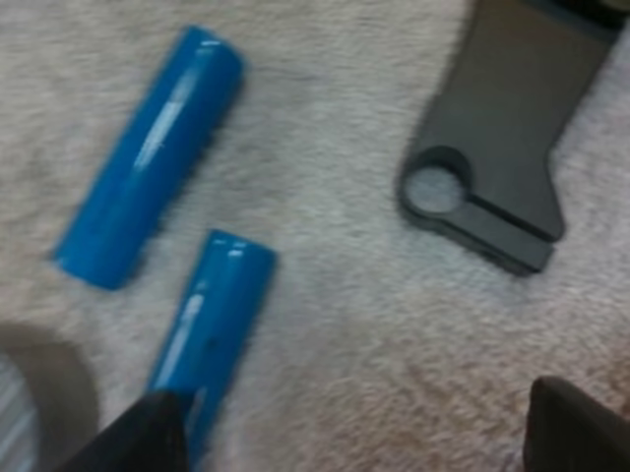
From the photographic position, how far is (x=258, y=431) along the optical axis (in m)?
0.132

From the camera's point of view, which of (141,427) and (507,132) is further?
(507,132)

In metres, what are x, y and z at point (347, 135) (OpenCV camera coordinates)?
(0.005, -0.026, 0.140)

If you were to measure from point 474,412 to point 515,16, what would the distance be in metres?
0.089

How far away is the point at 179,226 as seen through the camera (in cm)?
14.0

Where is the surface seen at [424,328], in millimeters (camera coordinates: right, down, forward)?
(22, 18, 133)

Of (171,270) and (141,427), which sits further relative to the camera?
(171,270)

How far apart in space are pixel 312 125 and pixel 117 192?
0.152 feet

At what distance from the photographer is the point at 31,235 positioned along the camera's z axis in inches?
5.65

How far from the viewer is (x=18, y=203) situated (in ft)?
0.475

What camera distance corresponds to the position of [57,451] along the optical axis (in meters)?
0.118

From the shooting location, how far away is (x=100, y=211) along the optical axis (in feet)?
0.420

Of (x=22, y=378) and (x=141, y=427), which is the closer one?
(x=141, y=427)

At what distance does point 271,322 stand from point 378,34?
72 mm

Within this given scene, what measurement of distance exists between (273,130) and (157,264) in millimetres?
41

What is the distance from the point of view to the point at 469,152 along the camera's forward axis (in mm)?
132

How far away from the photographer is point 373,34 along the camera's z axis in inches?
5.61
